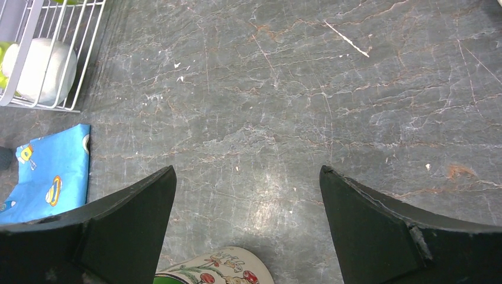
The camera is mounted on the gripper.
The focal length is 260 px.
Prompt: Would lifting the white bowl at (44,71) straight up in the picture leave it on the left side of the image?
Response: yes

Prompt: Would turning the camera to the left make the white bowl at (44,71) drift toward the edge of the frame?
Response: no

